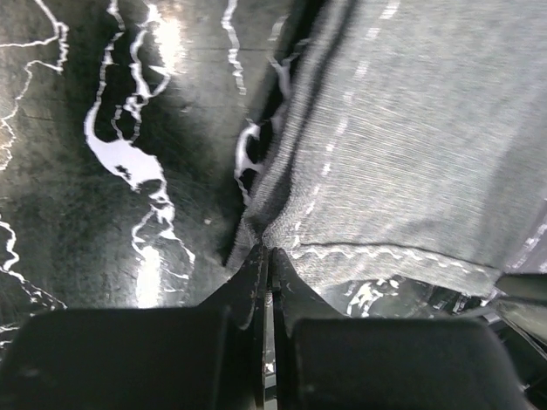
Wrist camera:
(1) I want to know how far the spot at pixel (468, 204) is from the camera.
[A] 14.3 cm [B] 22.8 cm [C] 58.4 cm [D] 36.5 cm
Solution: B
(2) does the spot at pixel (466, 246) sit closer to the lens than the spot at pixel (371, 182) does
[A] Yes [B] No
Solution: B
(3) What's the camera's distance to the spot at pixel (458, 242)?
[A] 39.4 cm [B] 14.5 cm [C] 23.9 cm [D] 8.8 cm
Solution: C
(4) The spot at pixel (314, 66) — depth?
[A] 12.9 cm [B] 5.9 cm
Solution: A
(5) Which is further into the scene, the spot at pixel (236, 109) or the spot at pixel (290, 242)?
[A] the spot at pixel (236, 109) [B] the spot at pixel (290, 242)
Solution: B
